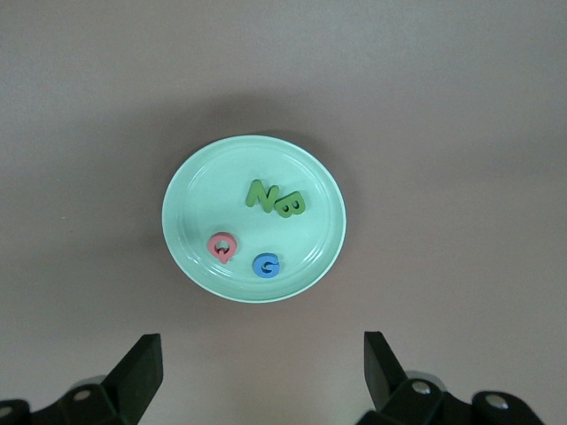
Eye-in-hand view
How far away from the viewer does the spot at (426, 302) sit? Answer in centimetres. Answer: 44.3
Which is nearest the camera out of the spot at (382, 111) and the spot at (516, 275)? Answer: spot at (382, 111)
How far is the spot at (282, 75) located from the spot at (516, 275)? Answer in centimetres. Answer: 37.7
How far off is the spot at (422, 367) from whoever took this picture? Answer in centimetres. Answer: 48.7
